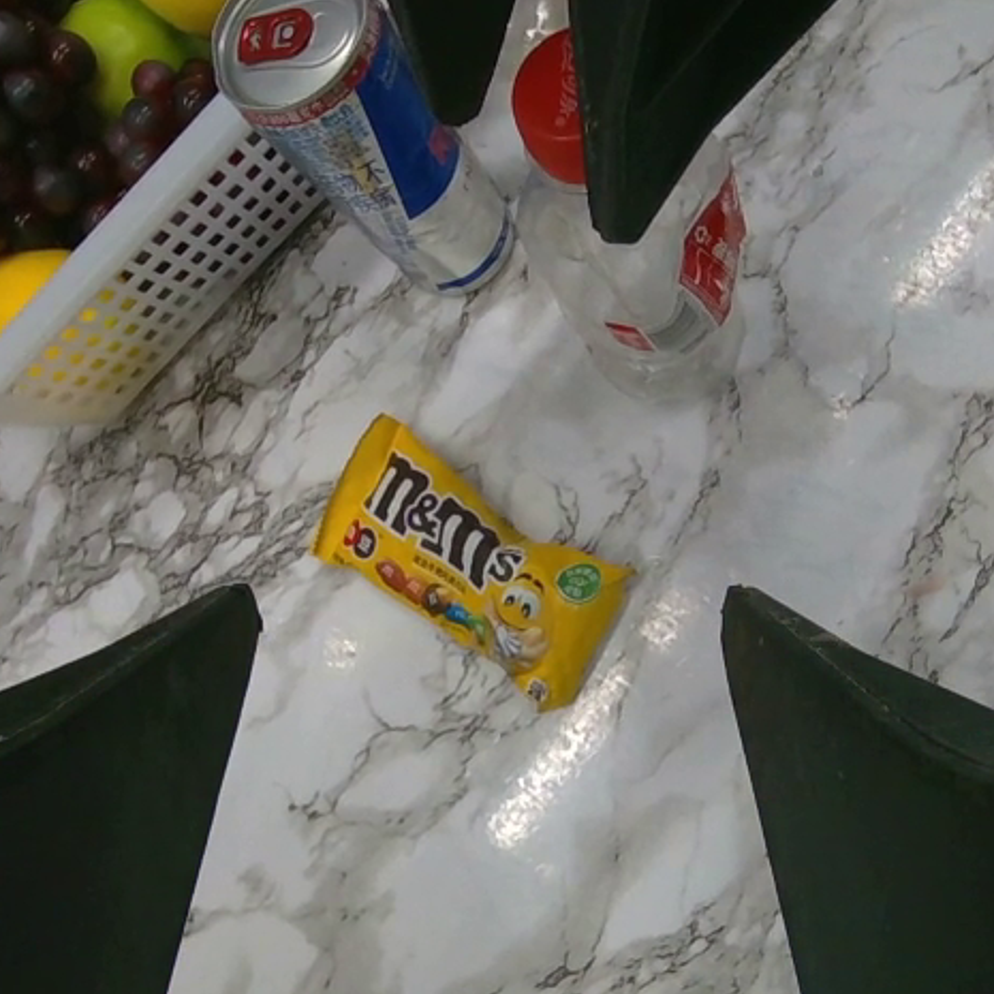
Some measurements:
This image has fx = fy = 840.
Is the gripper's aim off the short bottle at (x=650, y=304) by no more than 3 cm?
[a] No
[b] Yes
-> [a] No
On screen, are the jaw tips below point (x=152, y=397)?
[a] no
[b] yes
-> [b] yes
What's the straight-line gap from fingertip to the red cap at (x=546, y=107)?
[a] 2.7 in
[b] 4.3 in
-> [b] 4.3 in
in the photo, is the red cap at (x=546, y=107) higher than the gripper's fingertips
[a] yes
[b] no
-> [a] yes
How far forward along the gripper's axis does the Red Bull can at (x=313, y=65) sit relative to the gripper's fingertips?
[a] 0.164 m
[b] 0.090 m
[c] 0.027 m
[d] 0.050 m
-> [a] 0.164 m
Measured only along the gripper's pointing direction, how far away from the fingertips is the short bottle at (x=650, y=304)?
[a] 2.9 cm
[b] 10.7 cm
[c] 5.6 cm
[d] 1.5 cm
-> [b] 10.7 cm
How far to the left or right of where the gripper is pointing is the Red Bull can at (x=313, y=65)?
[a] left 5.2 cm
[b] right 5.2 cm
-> [a] left 5.2 cm
